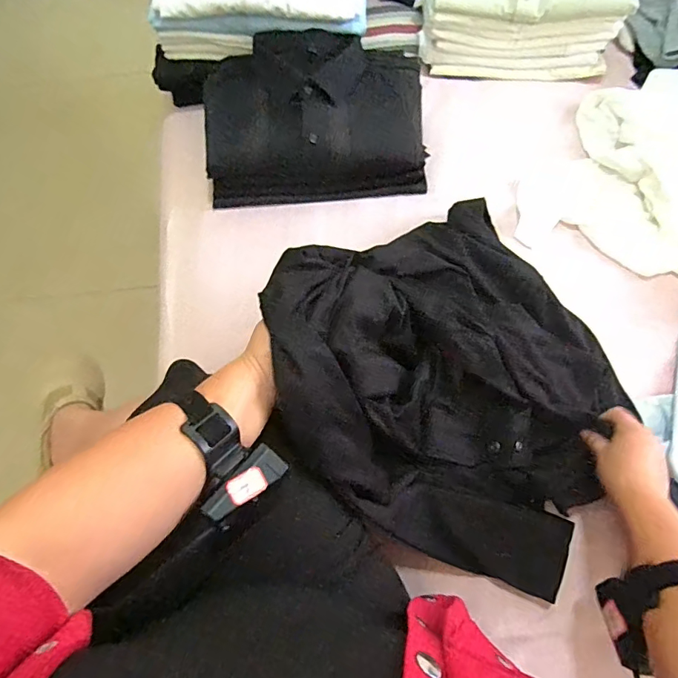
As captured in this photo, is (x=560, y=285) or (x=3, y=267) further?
(x=3, y=267)

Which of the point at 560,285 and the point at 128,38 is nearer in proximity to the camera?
the point at 560,285

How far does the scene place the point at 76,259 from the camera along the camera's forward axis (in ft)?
5.27

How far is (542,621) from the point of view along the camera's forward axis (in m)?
0.48

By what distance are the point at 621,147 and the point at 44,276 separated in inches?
63.94

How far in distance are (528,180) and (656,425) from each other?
0.37 m

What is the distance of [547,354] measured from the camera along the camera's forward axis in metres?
0.54

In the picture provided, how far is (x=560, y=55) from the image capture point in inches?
28.30

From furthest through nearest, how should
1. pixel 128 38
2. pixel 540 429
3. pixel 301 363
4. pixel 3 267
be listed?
pixel 128 38, pixel 3 267, pixel 540 429, pixel 301 363

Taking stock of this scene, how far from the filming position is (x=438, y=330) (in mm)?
509

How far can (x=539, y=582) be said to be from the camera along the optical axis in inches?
19.37

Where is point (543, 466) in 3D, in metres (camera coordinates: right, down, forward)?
(0.228, 0.143, 0.508)

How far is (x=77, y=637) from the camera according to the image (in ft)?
0.83

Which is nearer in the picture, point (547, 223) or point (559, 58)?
point (547, 223)

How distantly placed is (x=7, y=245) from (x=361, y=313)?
1.41 metres

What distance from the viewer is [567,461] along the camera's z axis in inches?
19.95

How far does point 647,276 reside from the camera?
0.62 metres

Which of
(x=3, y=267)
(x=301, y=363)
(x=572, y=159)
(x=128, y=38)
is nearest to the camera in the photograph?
(x=301, y=363)

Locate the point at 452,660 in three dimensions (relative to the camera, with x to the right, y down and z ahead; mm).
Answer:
(58, 164, 232)

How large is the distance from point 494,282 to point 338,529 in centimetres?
34.4

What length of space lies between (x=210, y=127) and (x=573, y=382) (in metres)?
0.58

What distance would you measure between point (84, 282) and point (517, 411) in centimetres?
160.4

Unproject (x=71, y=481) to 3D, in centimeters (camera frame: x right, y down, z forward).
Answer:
(-17.4, 9.2, 29.5)
